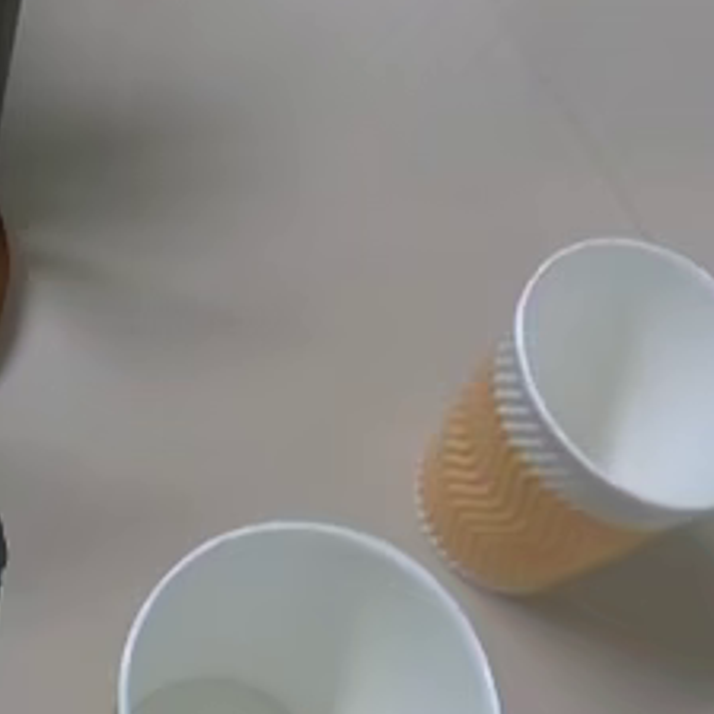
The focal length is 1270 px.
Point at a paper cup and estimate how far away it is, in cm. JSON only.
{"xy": [629, 409], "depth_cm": 35.4}
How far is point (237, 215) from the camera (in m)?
0.38
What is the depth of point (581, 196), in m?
0.43
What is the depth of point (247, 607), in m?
0.29
